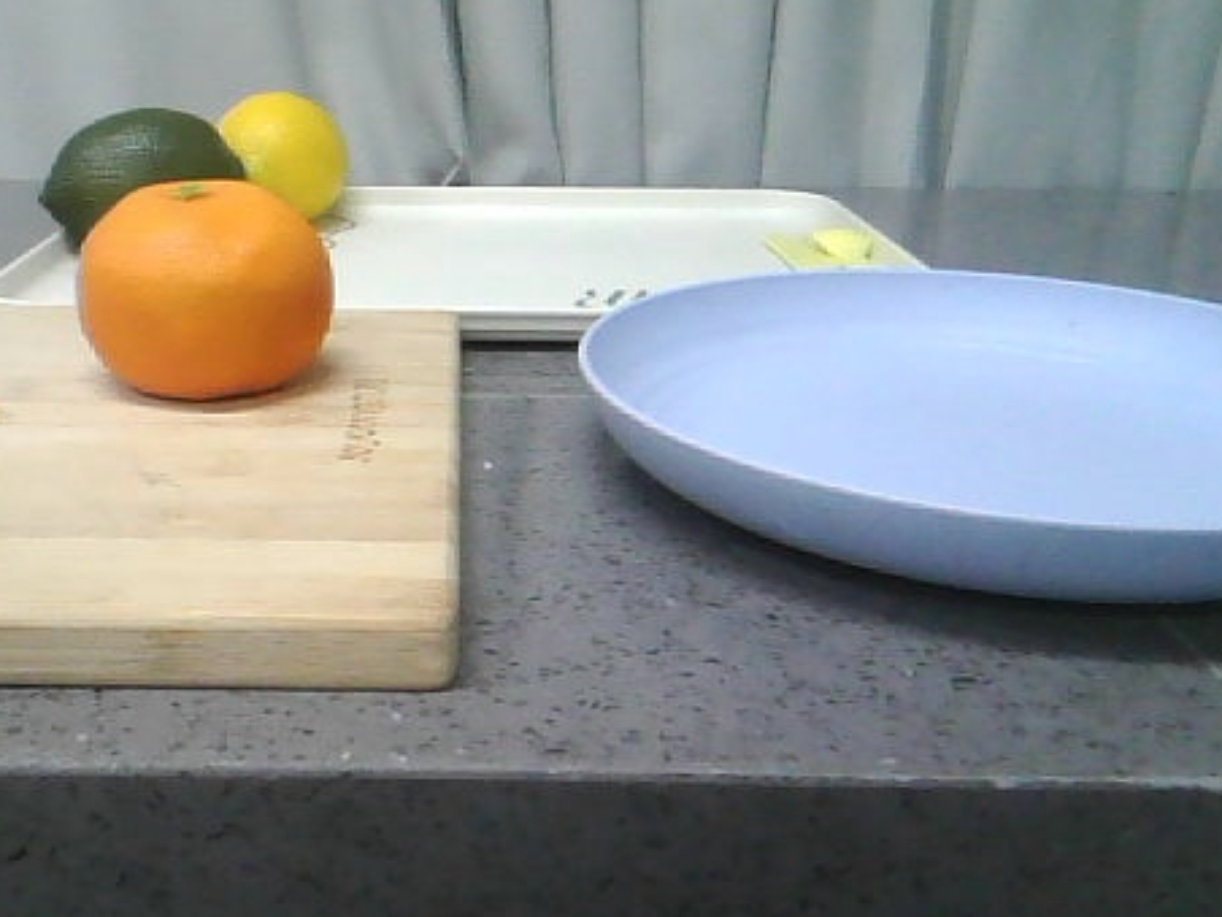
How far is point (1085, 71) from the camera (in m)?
0.81
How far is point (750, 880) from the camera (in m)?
0.25
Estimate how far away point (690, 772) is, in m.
0.24
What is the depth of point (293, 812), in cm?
24.8
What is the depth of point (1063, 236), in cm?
85.2
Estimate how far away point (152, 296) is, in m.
0.36
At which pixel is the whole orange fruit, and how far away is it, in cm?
(190, 290), 35.6 cm
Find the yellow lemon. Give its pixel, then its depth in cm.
(287, 144), 64.1 cm
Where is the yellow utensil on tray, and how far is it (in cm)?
(828, 247), 60.4 cm
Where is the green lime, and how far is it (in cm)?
(112, 155), 58.5 cm
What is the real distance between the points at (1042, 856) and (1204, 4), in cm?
78.5
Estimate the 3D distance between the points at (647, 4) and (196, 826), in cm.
68.9
